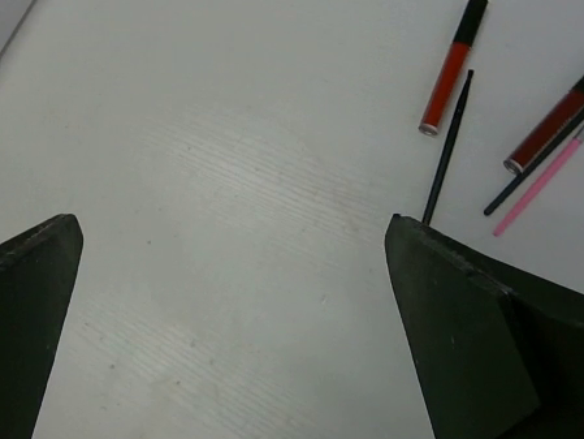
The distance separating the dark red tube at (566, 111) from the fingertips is 11 inches.
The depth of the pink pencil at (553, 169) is 13 inches.
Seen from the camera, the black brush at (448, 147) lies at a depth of 13 inches.
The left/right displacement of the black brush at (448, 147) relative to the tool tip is 6 inches right.
